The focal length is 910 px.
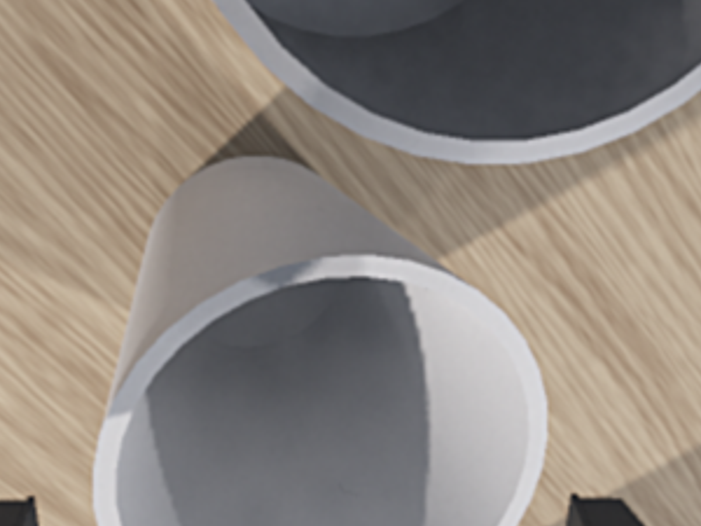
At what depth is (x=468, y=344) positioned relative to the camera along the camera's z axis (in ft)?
0.51

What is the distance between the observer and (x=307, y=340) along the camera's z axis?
210 mm

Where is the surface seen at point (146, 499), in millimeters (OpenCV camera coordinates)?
(-33, 37, 147)

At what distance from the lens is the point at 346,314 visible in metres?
0.20

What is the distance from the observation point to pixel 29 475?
0.22 m

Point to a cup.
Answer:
(307, 419)

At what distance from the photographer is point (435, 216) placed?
0.21 meters

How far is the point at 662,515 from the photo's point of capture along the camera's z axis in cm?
27.2

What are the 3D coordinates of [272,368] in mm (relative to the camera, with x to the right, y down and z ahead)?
(-18, 23, 205)

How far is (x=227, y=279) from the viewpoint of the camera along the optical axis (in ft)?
0.41

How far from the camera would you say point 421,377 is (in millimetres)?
176
